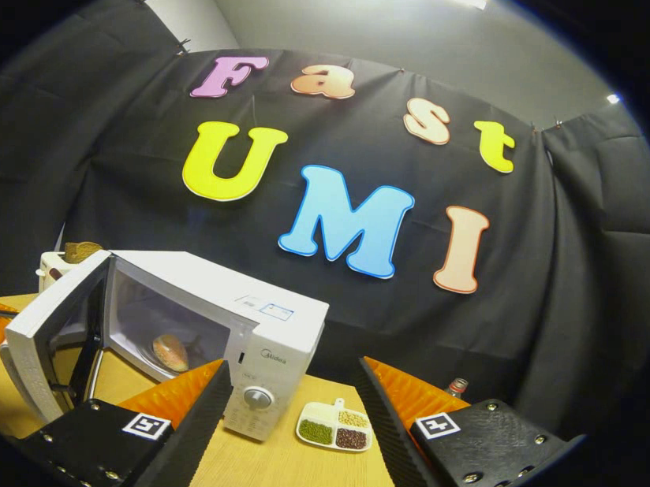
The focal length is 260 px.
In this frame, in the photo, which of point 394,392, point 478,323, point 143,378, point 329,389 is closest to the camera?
point 394,392

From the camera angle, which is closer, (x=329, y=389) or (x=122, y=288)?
(x=122, y=288)

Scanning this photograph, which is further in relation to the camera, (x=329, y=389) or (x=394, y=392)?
(x=329, y=389)

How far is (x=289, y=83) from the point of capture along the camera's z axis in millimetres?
780

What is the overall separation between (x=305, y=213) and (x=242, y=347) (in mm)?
509

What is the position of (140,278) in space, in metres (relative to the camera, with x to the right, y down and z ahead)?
(-0.299, 0.061, 0.325)

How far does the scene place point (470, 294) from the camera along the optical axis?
2.196 ft

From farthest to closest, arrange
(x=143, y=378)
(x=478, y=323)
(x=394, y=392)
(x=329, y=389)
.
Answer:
(x=478, y=323)
(x=329, y=389)
(x=143, y=378)
(x=394, y=392)

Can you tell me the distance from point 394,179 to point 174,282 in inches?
26.29

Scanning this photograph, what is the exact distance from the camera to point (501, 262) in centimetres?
67.3

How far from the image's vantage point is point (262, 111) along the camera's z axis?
2.498 ft

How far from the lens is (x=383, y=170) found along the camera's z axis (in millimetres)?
738

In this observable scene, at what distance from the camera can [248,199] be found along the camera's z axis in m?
0.727

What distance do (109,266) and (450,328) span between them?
879mm

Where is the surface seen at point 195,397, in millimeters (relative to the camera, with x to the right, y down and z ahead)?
(-58, 81, 85)

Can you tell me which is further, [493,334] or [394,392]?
[493,334]

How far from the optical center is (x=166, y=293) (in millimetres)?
311

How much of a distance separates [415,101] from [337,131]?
0.376 meters

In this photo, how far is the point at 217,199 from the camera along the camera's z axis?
71.7cm

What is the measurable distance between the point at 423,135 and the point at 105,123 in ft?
4.328

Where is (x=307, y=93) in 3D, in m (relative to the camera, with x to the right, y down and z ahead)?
(-0.044, -0.631, 0.775)

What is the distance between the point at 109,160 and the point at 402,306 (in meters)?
1.258

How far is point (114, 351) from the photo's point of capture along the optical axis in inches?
13.20
